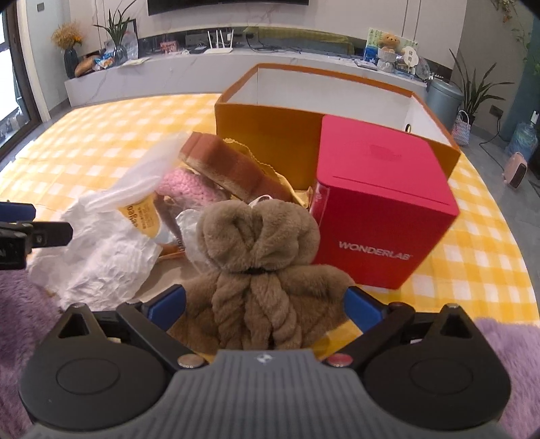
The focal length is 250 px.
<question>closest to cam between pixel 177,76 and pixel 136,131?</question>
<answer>Pixel 136,131</answer>
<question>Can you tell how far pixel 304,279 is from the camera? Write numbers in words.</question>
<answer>Fifteen centimetres</answer>
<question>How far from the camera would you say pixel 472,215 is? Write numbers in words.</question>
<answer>Thirty-two centimetres</answer>
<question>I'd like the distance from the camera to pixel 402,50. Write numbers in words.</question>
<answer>One hundred twenty-nine centimetres</answer>
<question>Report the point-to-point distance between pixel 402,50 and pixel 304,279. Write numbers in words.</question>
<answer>One hundred ninety-nine centimetres</answer>
